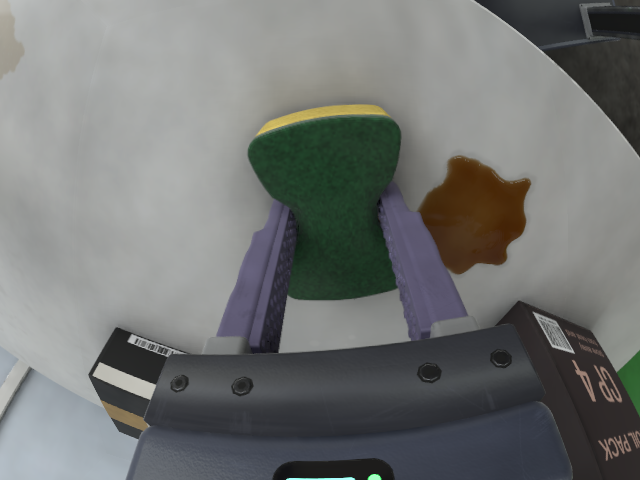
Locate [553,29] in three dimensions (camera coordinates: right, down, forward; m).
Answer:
(0.589, -0.531, 0.514)

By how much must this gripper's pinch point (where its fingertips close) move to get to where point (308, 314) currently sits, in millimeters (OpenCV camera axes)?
(-17, 74, 56)

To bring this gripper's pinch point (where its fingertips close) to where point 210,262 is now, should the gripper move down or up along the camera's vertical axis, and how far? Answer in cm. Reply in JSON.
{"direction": "down", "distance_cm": 3.6}

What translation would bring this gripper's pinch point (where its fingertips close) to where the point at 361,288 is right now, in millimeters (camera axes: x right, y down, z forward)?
(13, 47, -1)

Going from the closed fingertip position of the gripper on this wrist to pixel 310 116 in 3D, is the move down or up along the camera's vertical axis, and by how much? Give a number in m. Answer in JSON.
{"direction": "up", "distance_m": 0.032}

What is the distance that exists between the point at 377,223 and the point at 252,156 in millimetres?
66

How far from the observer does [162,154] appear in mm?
162

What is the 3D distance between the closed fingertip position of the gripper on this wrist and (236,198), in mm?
57

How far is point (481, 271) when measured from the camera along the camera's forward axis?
7.78 inches

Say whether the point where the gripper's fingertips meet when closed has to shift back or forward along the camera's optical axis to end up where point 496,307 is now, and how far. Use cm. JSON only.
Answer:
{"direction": "forward", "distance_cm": 4.9}

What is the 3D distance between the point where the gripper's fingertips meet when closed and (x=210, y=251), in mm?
90

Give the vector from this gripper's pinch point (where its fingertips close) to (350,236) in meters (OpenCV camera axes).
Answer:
(0.006, 0.019, -0.018)

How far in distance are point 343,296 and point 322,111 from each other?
3.77 inches

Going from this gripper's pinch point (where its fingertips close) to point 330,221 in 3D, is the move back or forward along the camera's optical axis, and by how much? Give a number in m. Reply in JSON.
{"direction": "back", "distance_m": 0.023}

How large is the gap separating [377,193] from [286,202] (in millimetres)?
41

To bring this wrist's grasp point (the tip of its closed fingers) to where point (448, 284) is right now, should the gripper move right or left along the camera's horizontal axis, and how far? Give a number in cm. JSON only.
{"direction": "right", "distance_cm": 2.9}

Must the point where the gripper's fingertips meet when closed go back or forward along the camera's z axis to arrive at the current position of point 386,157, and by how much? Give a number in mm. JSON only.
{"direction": "back", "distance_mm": 39}

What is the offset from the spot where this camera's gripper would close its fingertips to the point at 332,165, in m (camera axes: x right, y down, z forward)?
(-0.004, -0.011, -0.037)

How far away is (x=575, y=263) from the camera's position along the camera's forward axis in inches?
7.55

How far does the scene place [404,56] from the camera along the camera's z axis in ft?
0.43
